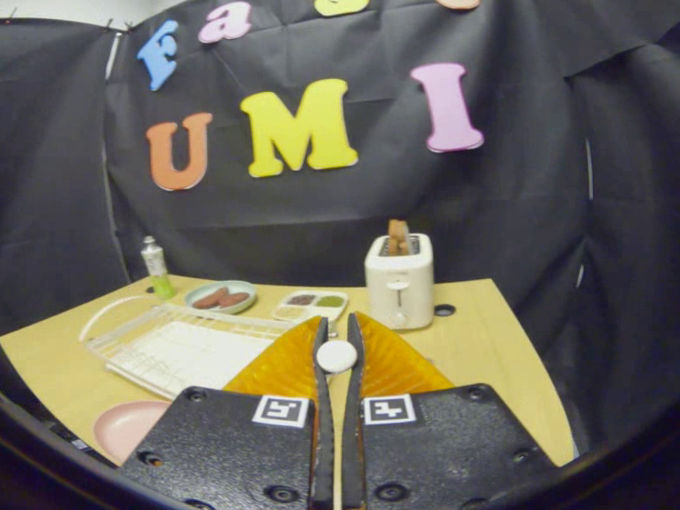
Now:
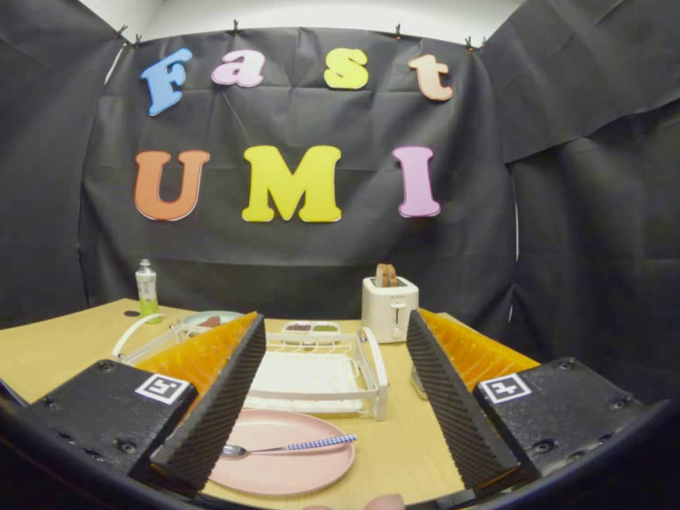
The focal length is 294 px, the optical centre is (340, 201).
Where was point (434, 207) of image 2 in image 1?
[474, 137]
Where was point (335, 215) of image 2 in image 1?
[351, 157]
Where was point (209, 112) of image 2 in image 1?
[204, 72]
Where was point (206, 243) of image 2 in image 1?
[221, 207]
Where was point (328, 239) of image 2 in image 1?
[346, 187]
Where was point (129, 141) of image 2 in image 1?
[138, 120]
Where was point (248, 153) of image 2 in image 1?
[245, 104]
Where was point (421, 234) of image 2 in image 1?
[462, 172]
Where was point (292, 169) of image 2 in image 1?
[293, 112]
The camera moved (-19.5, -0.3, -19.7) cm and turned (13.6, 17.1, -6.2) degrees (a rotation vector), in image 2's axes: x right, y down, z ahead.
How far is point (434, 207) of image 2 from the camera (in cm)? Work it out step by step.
Same point in image 1: (474, 137)
Lens distortion: too large to triangulate
Depth ≈ 104.8 cm
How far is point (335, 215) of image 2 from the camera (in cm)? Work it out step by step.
Same point in image 1: (351, 157)
Lens distortion: small
Corrected for the turn = (351, 157) rotated by (-13.6, -17.1, 6.2) degrees = (262, 224)
Disparity in x = 262 − 335 = -73 px
Pixels from centre = 262 − 340 = -78 px
Depth = (focal length × move right − pixels from centre × move ahead) ÷ disparity = (294 × (-19.5) − (-78) × (-19.7)) ÷ (-73) = (-5733 − 1536.6) ÷ (-73) = -7269.6 ÷ (-73) = 99.6 cm
